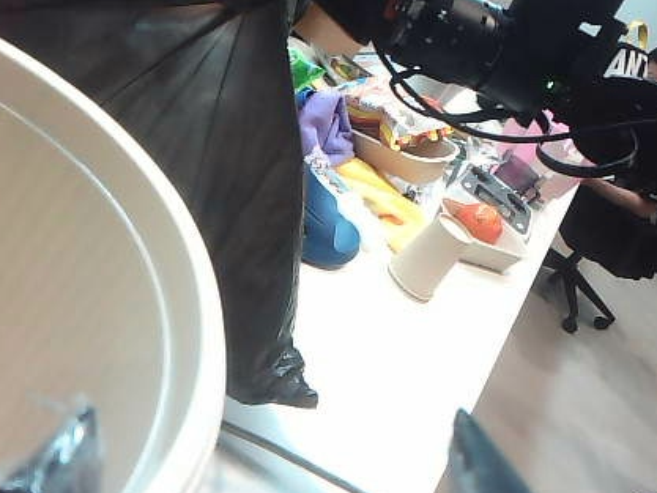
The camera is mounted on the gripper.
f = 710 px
How far am I from the black garbage bag at column 172, row 38, measured at the fingertips?
[a] 12.7cm
[b] 39.8cm
[c] 22.5cm
b

